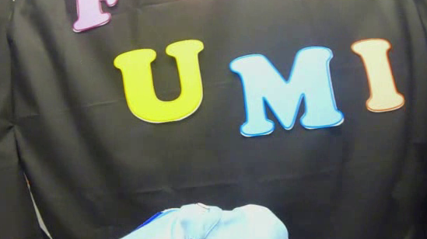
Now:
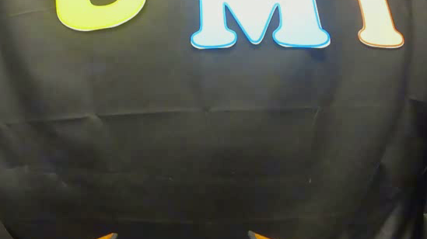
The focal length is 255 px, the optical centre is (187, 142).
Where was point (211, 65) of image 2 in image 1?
[257, 148]
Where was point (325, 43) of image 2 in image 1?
[340, 121]
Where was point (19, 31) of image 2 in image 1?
[96, 119]
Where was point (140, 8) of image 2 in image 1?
[199, 103]
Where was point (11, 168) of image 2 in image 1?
[98, 228]
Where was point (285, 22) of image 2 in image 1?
[309, 109]
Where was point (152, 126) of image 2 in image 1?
[216, 194]
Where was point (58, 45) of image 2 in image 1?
[134, 133]
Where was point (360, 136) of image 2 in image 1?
[371, 184]
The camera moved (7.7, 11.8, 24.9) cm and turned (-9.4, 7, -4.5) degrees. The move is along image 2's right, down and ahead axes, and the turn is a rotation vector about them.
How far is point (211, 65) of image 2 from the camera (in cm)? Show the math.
In image 1: (257, 148)
Lens distortion: too large to triangulate
Depth ≈ 61.6 cm
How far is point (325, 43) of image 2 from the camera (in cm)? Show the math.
In image 1: (340, 121)
Lens distortion: too large to triangulate
Depth ≈ 54.1 cm
